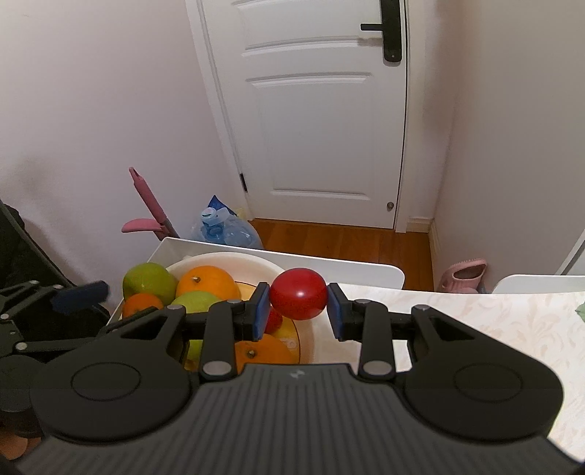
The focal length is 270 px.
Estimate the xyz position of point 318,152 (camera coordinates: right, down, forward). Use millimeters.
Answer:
(98, -327, 1154)

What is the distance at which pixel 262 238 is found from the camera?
56.42 inches

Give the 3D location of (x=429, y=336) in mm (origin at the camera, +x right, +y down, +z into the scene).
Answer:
(40, 32, 69)

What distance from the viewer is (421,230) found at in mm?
1298

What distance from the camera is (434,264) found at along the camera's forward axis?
1112mm

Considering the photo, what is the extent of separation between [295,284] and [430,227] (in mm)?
1315

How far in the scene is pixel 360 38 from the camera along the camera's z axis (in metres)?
0.77

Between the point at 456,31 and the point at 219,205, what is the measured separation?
1243 mm

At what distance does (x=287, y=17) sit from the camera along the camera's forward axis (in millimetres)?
769

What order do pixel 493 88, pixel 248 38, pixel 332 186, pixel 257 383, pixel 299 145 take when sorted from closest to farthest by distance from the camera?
pixel 257 383 < pixel 493 88 < pixel 248 38 < pixel 299 145 < pixel 332 186

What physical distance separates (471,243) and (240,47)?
107.8 centimetres

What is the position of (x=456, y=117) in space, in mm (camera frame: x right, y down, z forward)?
(599, -414, 830)

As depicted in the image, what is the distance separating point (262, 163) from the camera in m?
1.27

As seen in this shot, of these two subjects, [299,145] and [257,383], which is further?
[299,145]

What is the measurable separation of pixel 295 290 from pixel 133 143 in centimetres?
85.9

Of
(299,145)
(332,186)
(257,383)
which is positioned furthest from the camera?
(332,186)

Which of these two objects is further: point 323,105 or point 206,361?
point 323,105

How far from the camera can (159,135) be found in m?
0.84

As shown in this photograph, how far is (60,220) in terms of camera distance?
512 millimetres

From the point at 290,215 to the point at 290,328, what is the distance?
1.24 meters

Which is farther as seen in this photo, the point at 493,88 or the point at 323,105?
the point at 323,105

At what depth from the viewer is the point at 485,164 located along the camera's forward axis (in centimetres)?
60.0
